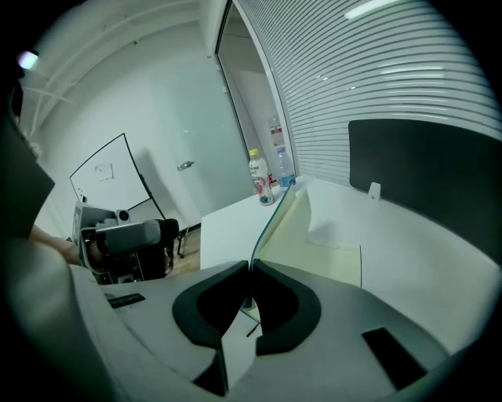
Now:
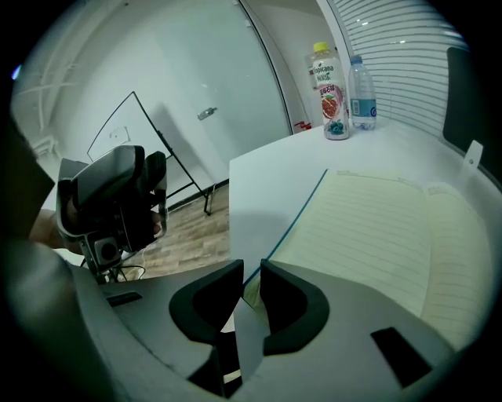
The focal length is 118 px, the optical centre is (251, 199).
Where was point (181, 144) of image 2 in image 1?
[160, 190]
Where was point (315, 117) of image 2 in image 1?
[276, 168]
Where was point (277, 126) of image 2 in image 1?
[242, 180]
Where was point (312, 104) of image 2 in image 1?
[273, 157]
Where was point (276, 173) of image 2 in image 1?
[226, 230]
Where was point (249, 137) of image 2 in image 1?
[220, 187]
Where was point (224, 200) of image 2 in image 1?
[196, 244]
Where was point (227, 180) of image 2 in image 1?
[198, 224]
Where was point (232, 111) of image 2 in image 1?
[207, 166]
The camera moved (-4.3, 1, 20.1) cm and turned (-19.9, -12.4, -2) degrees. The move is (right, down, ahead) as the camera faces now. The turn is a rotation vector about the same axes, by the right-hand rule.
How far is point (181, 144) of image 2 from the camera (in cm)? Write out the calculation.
In image 1: (160, 190)
Lens distortion: too large to triangulate
Depth ≈ 136.2 cm
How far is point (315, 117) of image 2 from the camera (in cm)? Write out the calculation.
In image 1: (276, 168)
Lens distortion: too large to triangulate
Depth ≈ 133.1 cm
